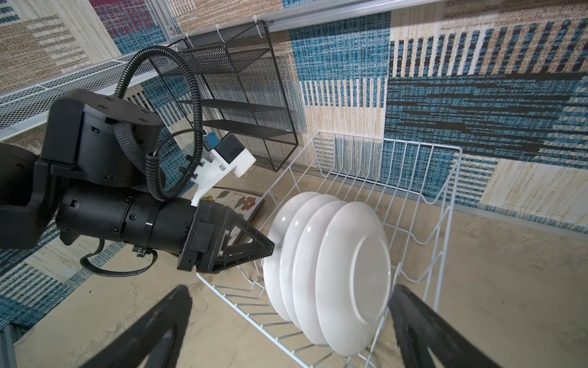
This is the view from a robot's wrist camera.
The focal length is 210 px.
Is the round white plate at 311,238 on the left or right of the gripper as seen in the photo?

right

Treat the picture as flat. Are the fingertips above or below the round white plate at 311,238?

below

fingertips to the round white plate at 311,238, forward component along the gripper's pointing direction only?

about 148mm

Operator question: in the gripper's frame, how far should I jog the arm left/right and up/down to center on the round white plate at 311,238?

right 29mm, down 96mm

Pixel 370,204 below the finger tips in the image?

no

